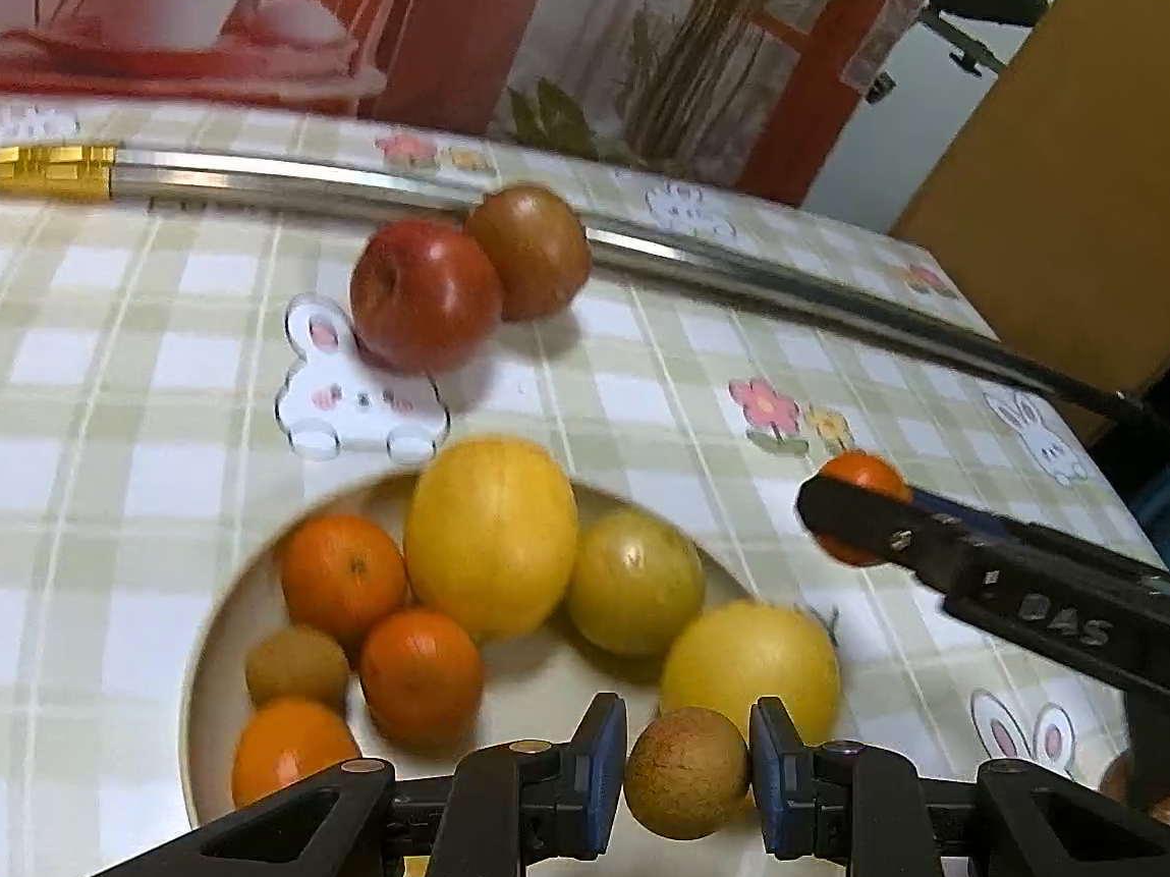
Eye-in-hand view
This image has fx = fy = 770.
Input: Does nudging the orange fruit located at (291, 738) toward the left edge of the picture mean closing in on the red-brown oval fruit located at (530, 233) sideways?
[A] yes [B] no
Output: [B] no
Input: In top-left-origin pixel coordinates, would checking whether the y of the orange fruit located at (291, 738) is below the y of the red-brown oval fruit located at (530, 233) numerically return true?
[A] no [B] yes
Output: [A] no
Input: Suppose the red-brown oval fruit located at (530, 233) and the orange fruit located at (291, 738) swapped spots. In the image, which side of the red-brown oval fruit located at (530, 233) would the orange fruit located at (291, 738) then be on: left or right?
[A] right [B] left
Output: [A] right
Input: If the rule is 'grab the red-brown oval fruit located at (530, 233) unless it is farther from the camera than the orange fruit located at (291, 738)', should the red-brown oval fruit located at (530, 233) be grabbed?
[A] yes [B] no
Output: [B] no
